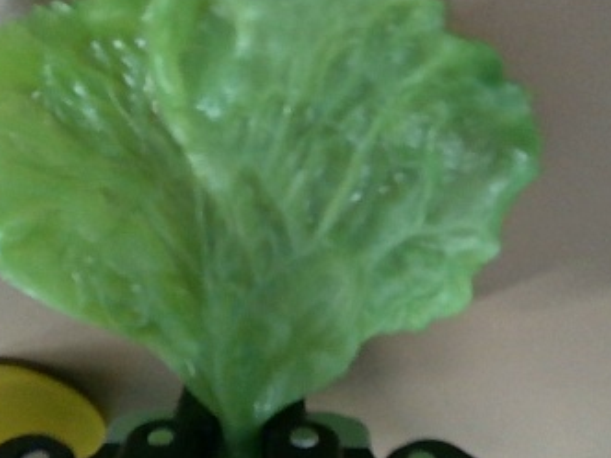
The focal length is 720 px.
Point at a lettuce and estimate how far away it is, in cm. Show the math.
Location: (256, 173)
Edges: (16, 285), (444, 14)
Apparent size = √((444 − 16)² + (285 − 14)²) = 507 px
Physical size ≈ 8.8 cm
Distance from the camera = focal length × physical size ÷ apparent size = 720 × 8.8 ÷ 507 = 12.5 cm
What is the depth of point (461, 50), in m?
0.118
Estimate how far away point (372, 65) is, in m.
0.119
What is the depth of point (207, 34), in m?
0.117
